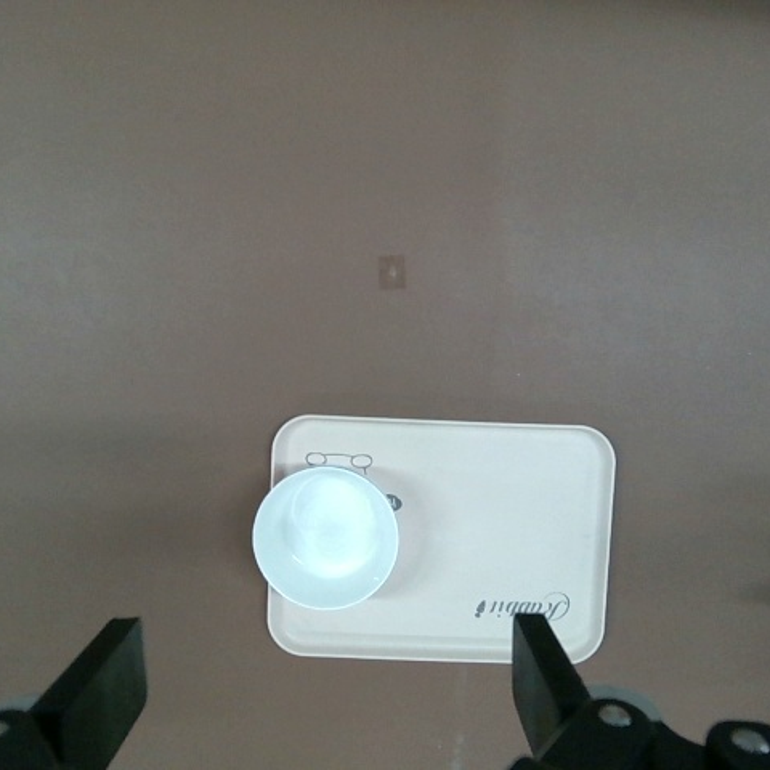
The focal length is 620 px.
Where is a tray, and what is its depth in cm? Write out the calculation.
Pixel: (502, 504)
Edges: (435, 659), (444, 422)
Span in pixels = √((444 − 435)² + (659 − 422)²) = 237 px
Physical span ≈ 22.0 cm
Depth = focal length × physical span ÷ span in pixels = 620 × 22.0 ÷ 237 = 57.6 cm
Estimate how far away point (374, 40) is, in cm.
53.8
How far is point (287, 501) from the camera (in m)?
0.536
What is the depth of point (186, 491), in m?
0.564
